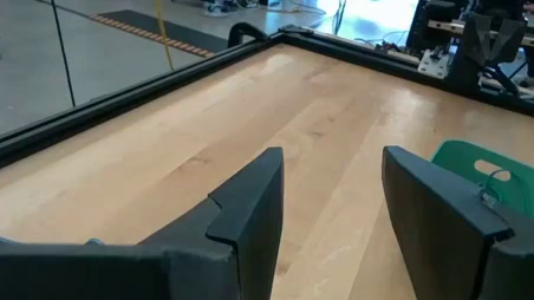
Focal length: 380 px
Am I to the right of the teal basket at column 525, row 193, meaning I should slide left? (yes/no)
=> No.
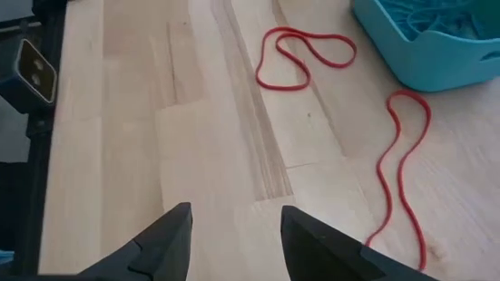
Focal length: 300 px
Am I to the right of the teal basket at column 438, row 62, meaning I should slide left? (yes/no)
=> No.
